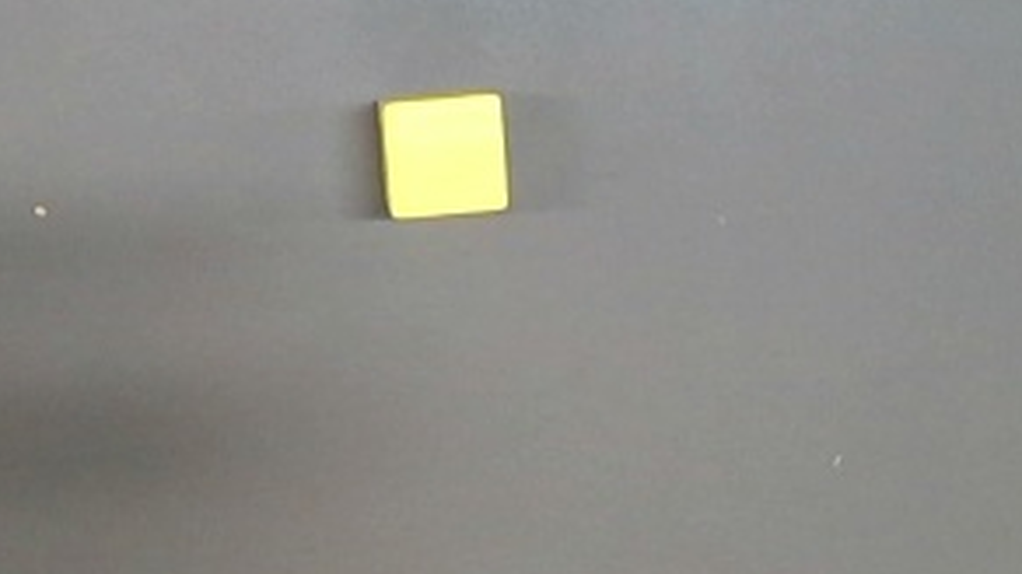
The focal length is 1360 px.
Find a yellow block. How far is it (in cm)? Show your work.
Position in the image: (442, 138)
Edges: (386, 161), (504, 151)
Span in pixels = sqrt((504 - 386)**2 + (161 - 151)**2) = 118 px
True span ~ 5.0 cm
Depth = focal length * true span / span in pixels = 1360 * 5.0 / 118 = 57.6 cm
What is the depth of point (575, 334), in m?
0.631
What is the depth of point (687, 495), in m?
0.642
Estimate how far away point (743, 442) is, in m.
0.638
